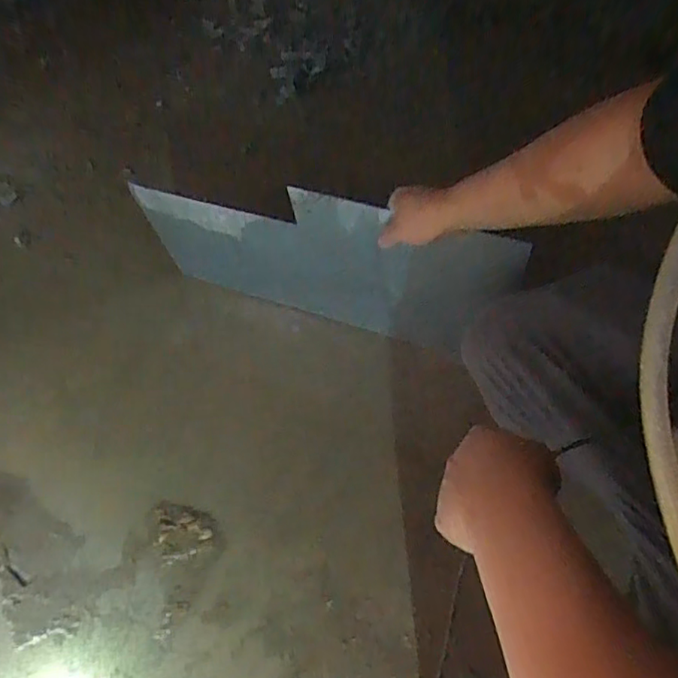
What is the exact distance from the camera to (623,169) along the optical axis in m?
0.51

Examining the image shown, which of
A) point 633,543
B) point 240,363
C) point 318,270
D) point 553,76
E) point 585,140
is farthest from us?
point 240,363

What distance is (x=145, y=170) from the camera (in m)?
1.36

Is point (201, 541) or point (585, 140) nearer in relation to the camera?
point (585, 140)

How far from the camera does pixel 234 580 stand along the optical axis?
81.3 cm

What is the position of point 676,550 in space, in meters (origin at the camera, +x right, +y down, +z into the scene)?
(0.138, 0.087, 0.233)

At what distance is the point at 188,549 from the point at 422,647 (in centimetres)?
35.1

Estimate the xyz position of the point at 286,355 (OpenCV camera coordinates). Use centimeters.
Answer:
(-9.4, 3.0, 106.4)

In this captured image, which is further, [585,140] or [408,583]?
[408,583]

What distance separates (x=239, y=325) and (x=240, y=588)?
1.550ft

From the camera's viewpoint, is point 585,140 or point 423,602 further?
point 423,602

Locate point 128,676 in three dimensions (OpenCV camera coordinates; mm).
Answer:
(-271, 434, 745)

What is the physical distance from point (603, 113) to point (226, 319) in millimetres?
754

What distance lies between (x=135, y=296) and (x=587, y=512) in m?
1.04

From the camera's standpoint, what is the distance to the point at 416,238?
0.70 metres

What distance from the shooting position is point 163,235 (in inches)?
42.27

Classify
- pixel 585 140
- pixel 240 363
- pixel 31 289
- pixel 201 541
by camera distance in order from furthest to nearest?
pixel 31 289, pixel 240 363, pixel 201 541, pixel 585 140

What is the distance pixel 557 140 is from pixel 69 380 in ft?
2.89

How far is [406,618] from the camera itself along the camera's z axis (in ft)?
2.50

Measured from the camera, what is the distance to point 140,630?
77.7 cm

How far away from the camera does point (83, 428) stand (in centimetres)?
99.0

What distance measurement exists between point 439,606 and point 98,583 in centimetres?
47.3

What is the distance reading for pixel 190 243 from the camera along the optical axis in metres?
1.05
